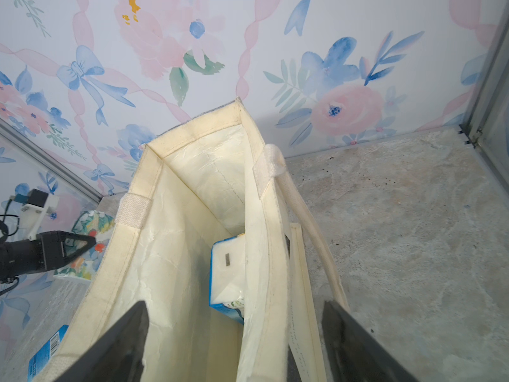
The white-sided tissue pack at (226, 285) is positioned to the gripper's left.
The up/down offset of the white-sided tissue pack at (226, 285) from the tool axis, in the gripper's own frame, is 16 centimetres down.
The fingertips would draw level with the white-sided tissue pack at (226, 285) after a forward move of 16 centimetres.
